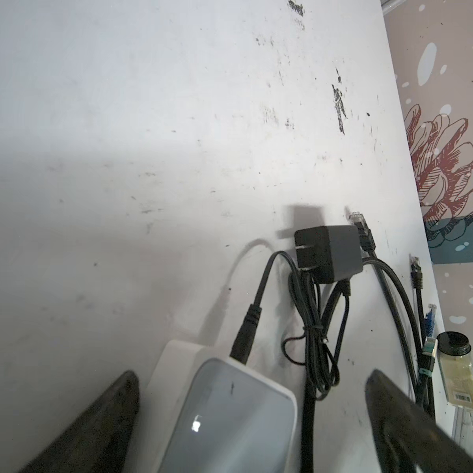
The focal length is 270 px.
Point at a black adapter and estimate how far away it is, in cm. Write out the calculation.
Location: (329, 257)
Edges: (325, 226), (332, 282)
Size in pixels = sqrt((332 - 325)^2 + (282 - 226)^2) = 56 px
Actual size: about 3.4 cm
Depth = focal length * actual size / size in pixels = 270 * 3.4 / 56 = 16.4 cm
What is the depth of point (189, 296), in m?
0.12
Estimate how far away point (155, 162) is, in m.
0.12
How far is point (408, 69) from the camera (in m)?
0.52
